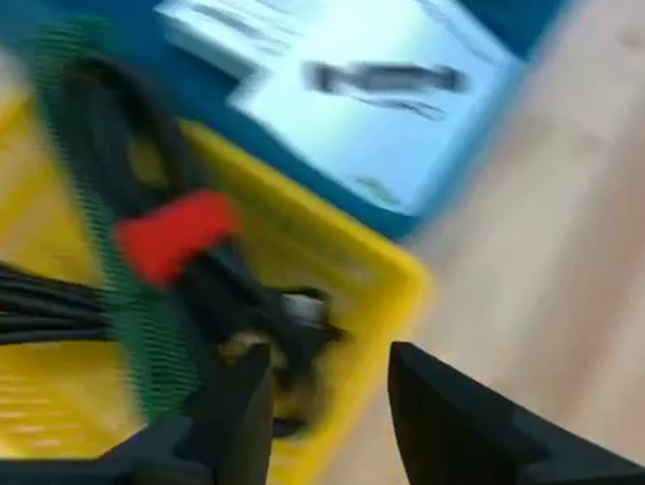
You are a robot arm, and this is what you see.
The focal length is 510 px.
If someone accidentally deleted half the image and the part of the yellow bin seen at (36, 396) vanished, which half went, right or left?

left

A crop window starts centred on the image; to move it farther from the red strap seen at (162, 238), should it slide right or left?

right

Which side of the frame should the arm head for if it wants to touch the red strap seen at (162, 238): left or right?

left

